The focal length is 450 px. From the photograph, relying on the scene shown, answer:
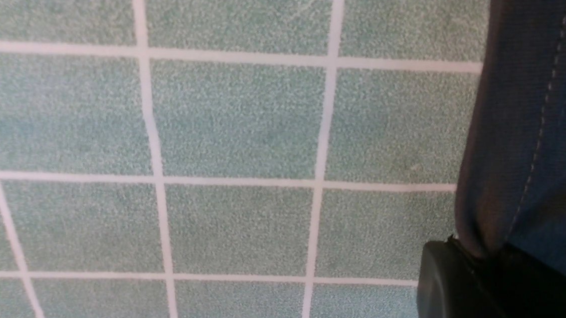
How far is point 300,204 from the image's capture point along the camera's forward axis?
0.470 feet

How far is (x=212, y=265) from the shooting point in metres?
0.156

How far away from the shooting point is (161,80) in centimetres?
12.2

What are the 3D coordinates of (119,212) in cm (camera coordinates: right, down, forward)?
(-5.2, 1.7, 14.4)

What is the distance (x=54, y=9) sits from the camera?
0.113 m

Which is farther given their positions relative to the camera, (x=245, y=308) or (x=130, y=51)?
(x=245, y=308)

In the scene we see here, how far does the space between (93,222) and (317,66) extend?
87mm

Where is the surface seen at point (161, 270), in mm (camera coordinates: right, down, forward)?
(-42, 39, 157)

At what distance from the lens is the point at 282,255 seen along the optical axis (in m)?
0.154

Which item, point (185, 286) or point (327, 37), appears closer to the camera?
point (327, 37)

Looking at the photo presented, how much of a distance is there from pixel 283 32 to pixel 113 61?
45 millimetres

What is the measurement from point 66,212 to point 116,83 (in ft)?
0.161

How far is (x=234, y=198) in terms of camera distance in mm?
142

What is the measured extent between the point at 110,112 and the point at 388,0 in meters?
0.080

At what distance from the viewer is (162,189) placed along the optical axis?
0.140 meters

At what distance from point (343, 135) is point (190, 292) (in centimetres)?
8.1

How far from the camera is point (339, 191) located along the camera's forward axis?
0.141 meters

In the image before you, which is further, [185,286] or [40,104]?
[185,286]

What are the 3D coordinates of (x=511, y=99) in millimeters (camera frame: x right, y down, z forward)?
(60, -15, 118)

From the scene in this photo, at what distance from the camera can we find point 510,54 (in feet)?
0.373

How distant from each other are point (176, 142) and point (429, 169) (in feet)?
0.250
